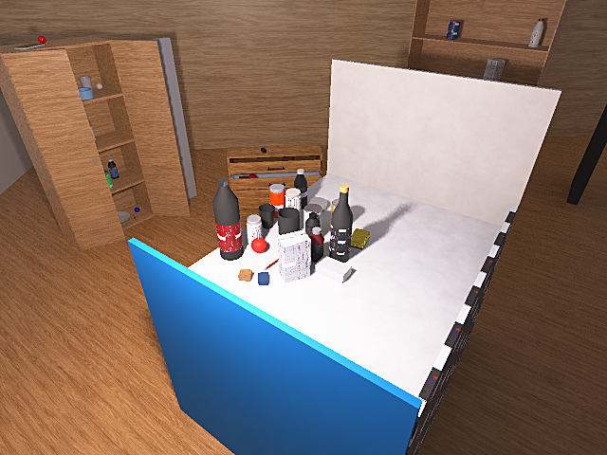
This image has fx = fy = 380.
camera to the mug near (288,223) distance pls
I need it in metres. Just the number.
1.50
I'd like the distance from the camera to the sponge near (359,238). I need it in metres. Just the number.
1.48
Relative to the camera, is the surface at (156,323) farther off than the bottle near (302,186)? True or false?
False
